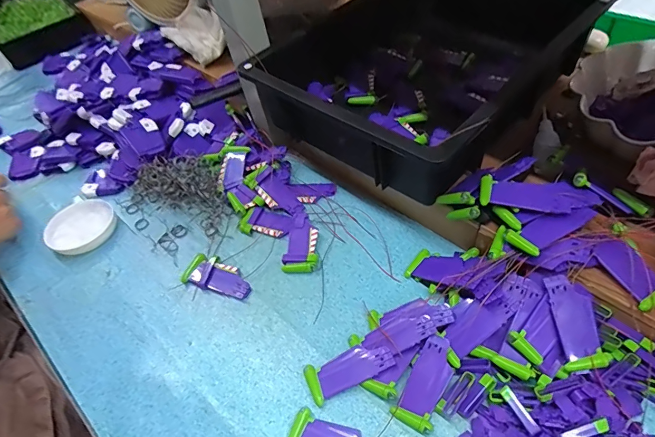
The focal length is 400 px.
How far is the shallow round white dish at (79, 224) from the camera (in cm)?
57.3
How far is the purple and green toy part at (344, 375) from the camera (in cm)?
41.6
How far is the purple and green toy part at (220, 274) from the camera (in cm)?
50.3
